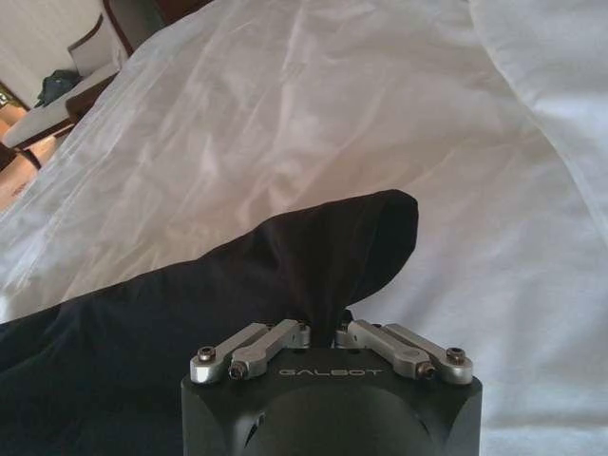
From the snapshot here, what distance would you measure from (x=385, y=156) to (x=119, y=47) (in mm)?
3008

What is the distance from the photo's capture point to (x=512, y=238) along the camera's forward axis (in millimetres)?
245

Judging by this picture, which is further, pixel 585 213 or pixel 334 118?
pixel 334 118

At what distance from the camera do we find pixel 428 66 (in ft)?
1.383

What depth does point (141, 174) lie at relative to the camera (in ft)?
1.954

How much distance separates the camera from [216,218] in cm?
44.5

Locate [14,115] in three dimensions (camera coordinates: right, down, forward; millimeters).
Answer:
(-3515, -1436, 4558)

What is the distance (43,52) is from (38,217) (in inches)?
147.14

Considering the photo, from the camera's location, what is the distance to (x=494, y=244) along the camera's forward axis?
0.248m

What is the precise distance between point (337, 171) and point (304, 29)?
399mm

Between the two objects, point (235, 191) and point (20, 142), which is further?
point (20, 142)

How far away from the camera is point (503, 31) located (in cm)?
37.4

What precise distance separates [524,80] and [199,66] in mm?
718

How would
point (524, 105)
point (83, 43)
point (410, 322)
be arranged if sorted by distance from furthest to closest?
point (83, 43)
point (524, 105)
point (410, 322)

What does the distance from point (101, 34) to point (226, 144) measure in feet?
11.417

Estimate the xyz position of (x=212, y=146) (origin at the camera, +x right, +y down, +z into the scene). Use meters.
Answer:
(-0.128, -0.124, 0.546)

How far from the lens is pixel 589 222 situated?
0.230 m

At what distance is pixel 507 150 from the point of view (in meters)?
0.300

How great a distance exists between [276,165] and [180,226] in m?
0.145

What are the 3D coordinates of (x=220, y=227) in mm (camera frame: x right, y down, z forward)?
(-90, -4, 425)

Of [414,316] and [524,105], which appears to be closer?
[414,316]

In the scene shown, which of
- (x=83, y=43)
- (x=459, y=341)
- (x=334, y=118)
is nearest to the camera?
(x=459, y=341)

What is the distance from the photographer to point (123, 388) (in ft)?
0.960
